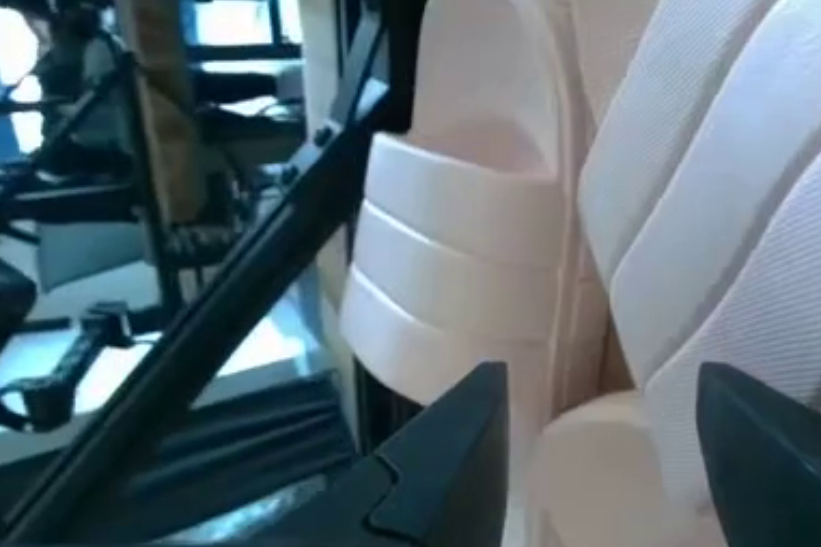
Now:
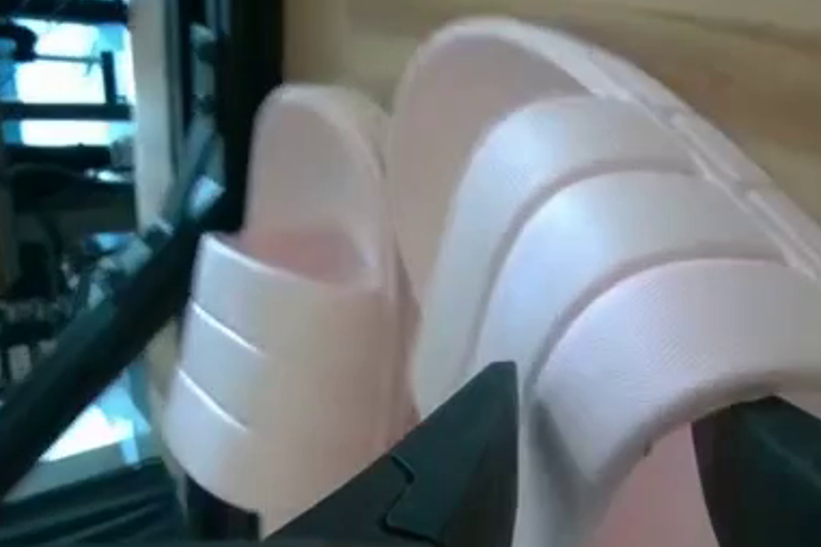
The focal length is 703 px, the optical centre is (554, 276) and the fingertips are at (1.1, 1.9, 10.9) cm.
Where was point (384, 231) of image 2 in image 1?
[562, 113]
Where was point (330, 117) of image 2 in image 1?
out of view
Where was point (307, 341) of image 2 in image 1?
[480, 232]
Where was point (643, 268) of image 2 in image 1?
out of view
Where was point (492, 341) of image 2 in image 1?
[692, 192]
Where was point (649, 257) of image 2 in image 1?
out of view
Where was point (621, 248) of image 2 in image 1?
out of view
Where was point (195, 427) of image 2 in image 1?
[368, 321]
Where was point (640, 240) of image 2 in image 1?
out of view
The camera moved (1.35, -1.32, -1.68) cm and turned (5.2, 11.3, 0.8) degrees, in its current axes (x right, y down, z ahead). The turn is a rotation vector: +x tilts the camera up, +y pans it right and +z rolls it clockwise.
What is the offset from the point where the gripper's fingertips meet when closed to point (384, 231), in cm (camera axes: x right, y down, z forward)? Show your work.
Same point in image 1: (562, 113)
Lens distortion: small
With the camera's turn undone = (562, 113) rotated by (-5.2, -11.3, -0.8) degrees = (421, 178)
Disparity in y = 178 − 231 = -53 px
Pixels from centre = 178 − 276 = -98 px
Depth = (focal length × move down − pixels from centre × move ahead) / disparity = (703 × (-1.32) − (-98) × (-1.68)) / (-53) = (-927.96 − 164.64) / (-53) = -1092.6 / (-53) = 20.6 cm
Right of the camera = (x − centre x) × depth / focal length = (384 − 554) × 20.6 / 703 = -5.0 cm
Down from the camera = (y − centre y) × depth / focal length = (231 − 276) × 20.6 / 703 = -1.3 cm
From the fingertips = (right, down, depth) − fingertips = (-5.0, -1.3, 20.6) − (1.1, 1.9, 10.9) = (-6.1, -3.2, 9.7) cm
Between the fingers? no
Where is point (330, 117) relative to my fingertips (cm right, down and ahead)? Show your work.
Same point in image 1: out of view, so can't triangulate
Estimated depth ≈ 20.7 cm
Right of the camera = (x − centre x) × depth / focal length = (330 − 554) × 20.7 / 703 = -6.6 cm
Down from the camera = (y − centre y) × depth / focal length = (117 − 276) × 20.7 / 703 = -4.7 cm
From the fingertips = (right, down, depth) − fingertips = (-6.6, -4.7, 20.7) − (1.1, 1.9, 10.9) = (-7.7, -6.6, 9.8) cm
Between the fingers? no
